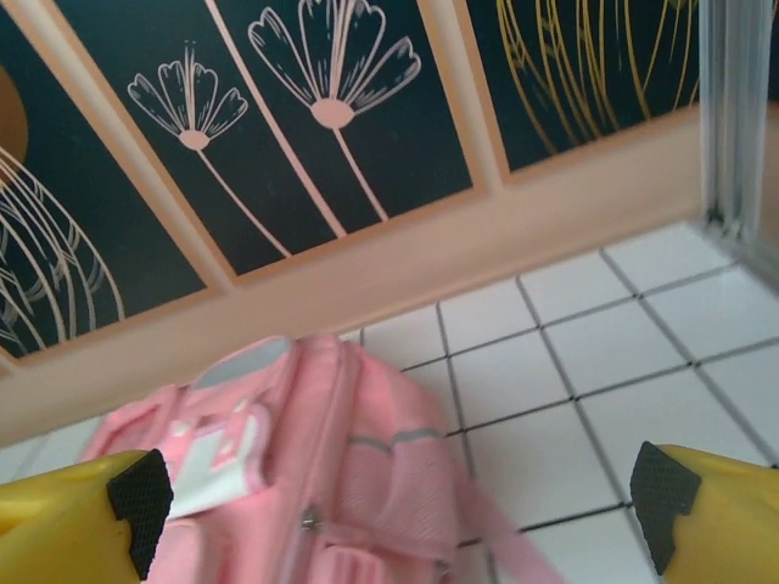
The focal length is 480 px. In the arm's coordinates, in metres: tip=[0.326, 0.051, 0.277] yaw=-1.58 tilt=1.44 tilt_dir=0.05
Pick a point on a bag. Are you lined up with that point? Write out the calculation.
Bag: at (317, 462)
Spot straight below the gripper: below the picture
Gap right in the picture ≈ -0.112 m
Gap up in the picture ≈ 0.127 m
Picture right, in the arm's axes = (cos(yaw), sin(yaw)) = (cos(-1.58), sin(-1.58)) = (-0.009, -1.000)
Picture up, in the arm's axes = (-sin(yaw), cos(yaw)) = (1.000, -0.009)
Move = gap right * picture right + gap up * picture up = -0.112 * (-0.009, -1.000) + 0.127 * (1.000, -0.009) = (0.128, 0.111) m
Target = tip + move = (0.326, 0.051) + (0.128, 0.111) = (0.454, 0.162) m
Length of the move = sqrt(0.128^2 + 0.111^2) = 0.169 m
Lined up (within 0.02 m)? 0.169 >= 0.02, so no
